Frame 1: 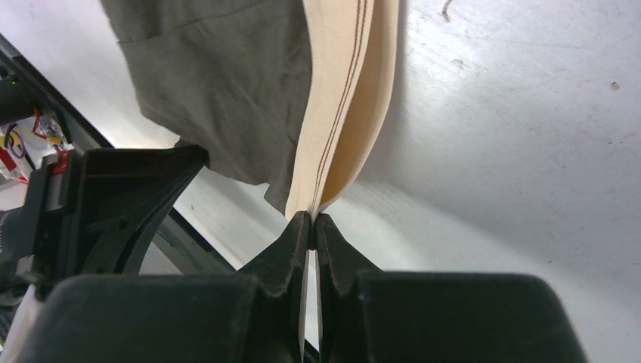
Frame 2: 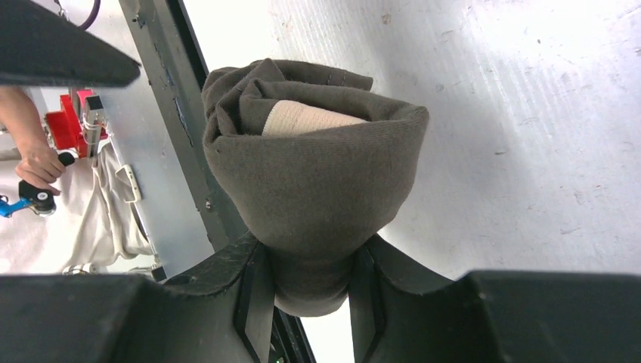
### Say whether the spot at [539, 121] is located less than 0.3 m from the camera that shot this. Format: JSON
{"estimate": true}

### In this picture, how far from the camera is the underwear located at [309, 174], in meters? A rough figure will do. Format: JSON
{"estimate_m": 0.08}

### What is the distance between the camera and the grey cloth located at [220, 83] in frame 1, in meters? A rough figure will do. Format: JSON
{"estimate_m": 0.20}

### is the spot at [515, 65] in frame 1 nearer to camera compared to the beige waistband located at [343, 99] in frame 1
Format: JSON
{"estimate": true}

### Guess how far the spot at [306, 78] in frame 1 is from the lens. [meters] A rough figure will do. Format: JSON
{"estimate_m": 0.16}

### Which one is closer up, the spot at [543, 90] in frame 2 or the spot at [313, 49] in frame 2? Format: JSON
{"estimate": "spot at [543, 90] in frame 2"}

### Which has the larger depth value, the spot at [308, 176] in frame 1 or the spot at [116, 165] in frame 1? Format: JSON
{"estimate": "spot at [116, 165] in frame 1"}

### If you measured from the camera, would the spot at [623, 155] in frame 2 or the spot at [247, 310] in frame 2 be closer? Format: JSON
{"estimate": "spot at [247, 310] in frame 2"}

